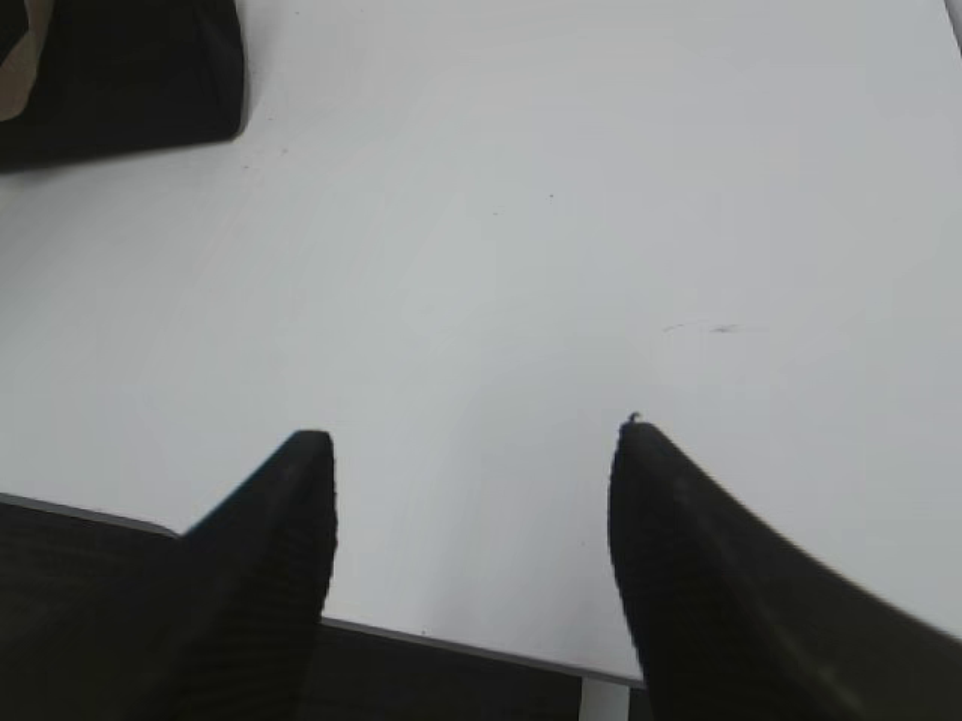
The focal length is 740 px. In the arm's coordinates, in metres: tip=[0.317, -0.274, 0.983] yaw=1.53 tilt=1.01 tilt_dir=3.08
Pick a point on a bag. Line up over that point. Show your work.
Bag: pixel (136, 74)
Going straight down, the gripper lands at: (453, 691)
Offset right in the picture ≈ -0.178 m
Offset up in the picture ≈ 0.304 m
Picture right, in the arm's axes = (cos(yaw), sin(yaw)) = (cos(1.53), sin(1.53)) = (0.041, 0.999)
Picture up, in the arm's axes = (-sin(yaw), cos(yaw)) = (-0.999, 0.041)
Move = offset right * picture right + offset up * picture up = -0.178 * (0.041, 0.999) + 0.304 * (-0.999, 0.041) = (-0.311, -0.165) m
Target = tip + move = (0.317, -0.274) + (-0.311, -0.165) = (0.006, -0.439) m
Length of the move = sqrt((-0.311)^2 + (-0.165)^2) = 0.352 m
Lined up before the move (within 0.02 m)? 0.352 >= 0.02, so no
